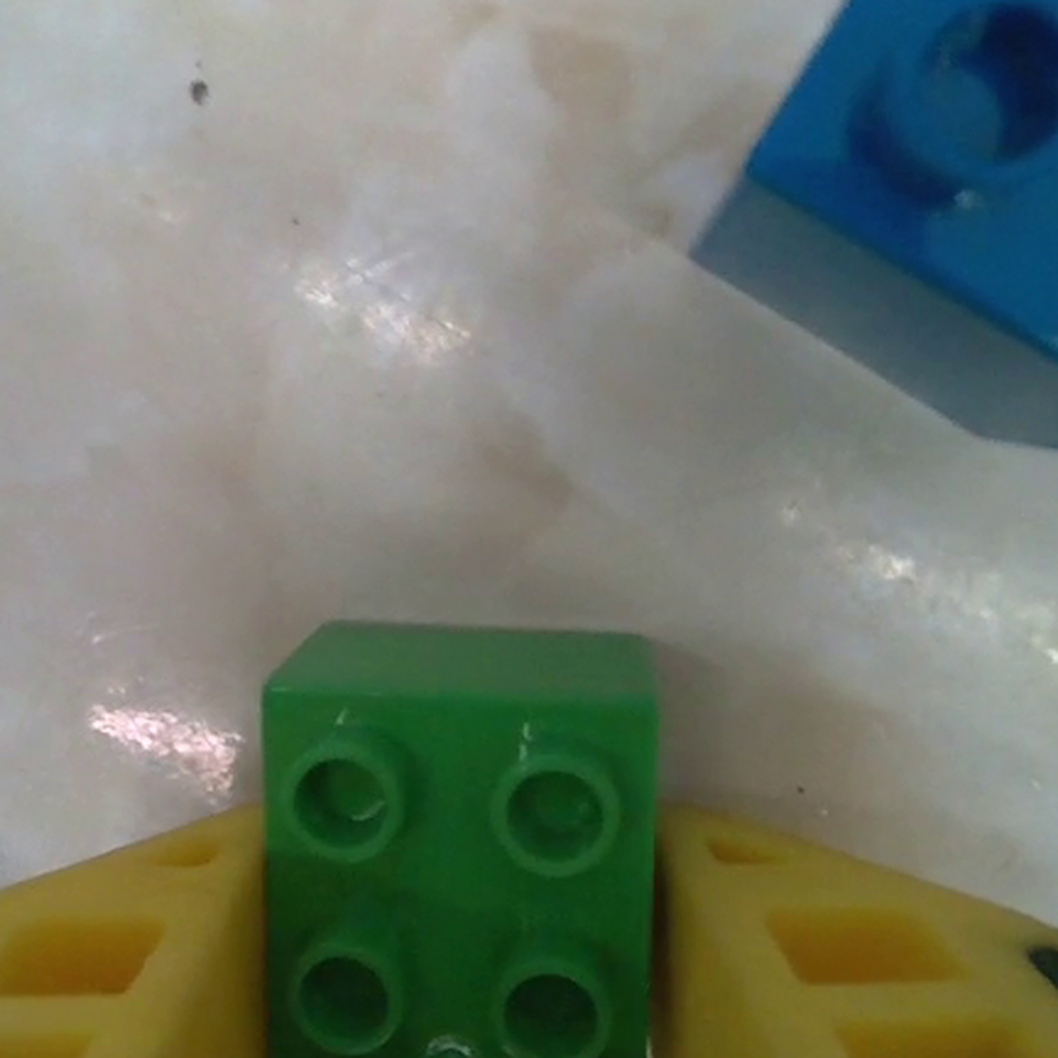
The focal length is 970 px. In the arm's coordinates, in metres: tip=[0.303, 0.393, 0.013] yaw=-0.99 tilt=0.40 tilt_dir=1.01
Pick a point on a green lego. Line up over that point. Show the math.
Green lego: pixel (459, 745)
Spot straight below the gripper: (464, 852)
Offset right in the image ≈ 0.002 m
Offset up in the image ≈ 0.016 m
Image right, in the arm's axes = (cos(yaw), sin(yaw)) = (cos(-0.99), sin(-0.99)) = (0.549, -0.836)
Image up, in the arm's axes = (-sin(yaw), cos(yaw)) = (0.836, 0.549)
Move = offset right * image right + offset up * image up = 0.002 * (0.549, -0.836) + 0.016 * (0.836, 0.549) = (0.014, 0.007) m
New position = tip + move = (0.303, 0.393) + (0.014, 0.007) = (0.317, 0.400) m
Length of the move = sqrt(0.014^2 + 0.007^2) = 0.016 m
Lined up before the move (within 0.02 m)? 0.016 < 0.02, so yes
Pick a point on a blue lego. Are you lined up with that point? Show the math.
Blue lego: pixel (1046, 157)
Spot straight below the gripper: (464, 852)
Offset right in the image ≈ 0.035 m
Offset up in the image ≈ 0.055 m
Image right, in the arm's axes = (cos(yaw), sin(yaw)) = (cos(-0.99), sin(-0.99)) = (0.549, -0.836)
Image up, in the arm's axes = (-sin(yaw), cos(yaw)) = (0.836, 0.549)
Move = offset right * image right + offset up * image up = 0.035 * (0.549, -0.836) + 0.055 * (0.836, 0.549) = (0.065, 0.001) m
New position = tip + move = (0.303, 0.393) + (0.065, 0.001) = (0.368, 0.394) m
Length of the move = sqrt(0.065^2 + 0.001^2) = 0.065 m
Lined up (within 0.02 m)? 0.065 >= 0.02, so no
